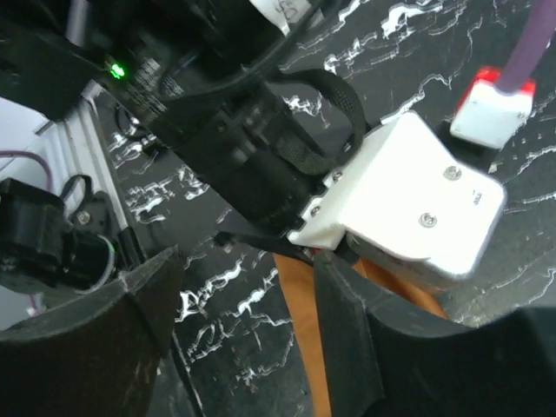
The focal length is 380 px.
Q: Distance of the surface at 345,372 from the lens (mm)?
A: 93
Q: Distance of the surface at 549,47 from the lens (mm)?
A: 311
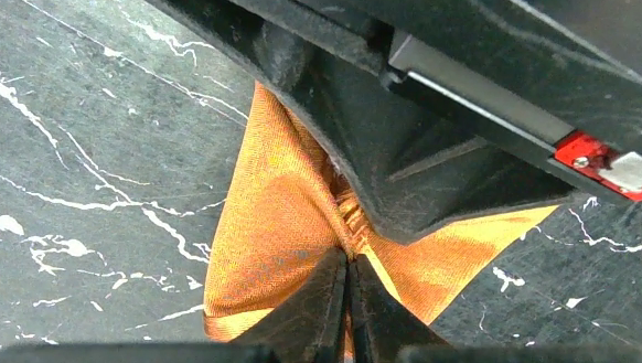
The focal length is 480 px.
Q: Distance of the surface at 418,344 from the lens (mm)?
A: 76
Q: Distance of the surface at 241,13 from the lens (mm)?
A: 83
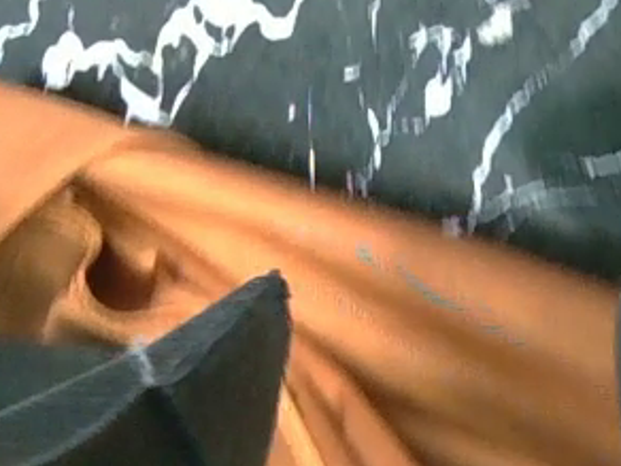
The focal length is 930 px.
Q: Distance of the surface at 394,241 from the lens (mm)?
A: 205
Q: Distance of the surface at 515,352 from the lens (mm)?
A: 190
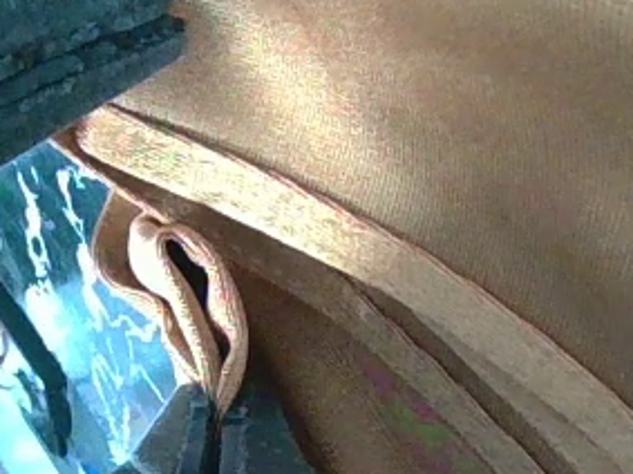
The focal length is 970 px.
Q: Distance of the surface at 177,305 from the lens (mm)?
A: 145
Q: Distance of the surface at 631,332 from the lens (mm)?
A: 95
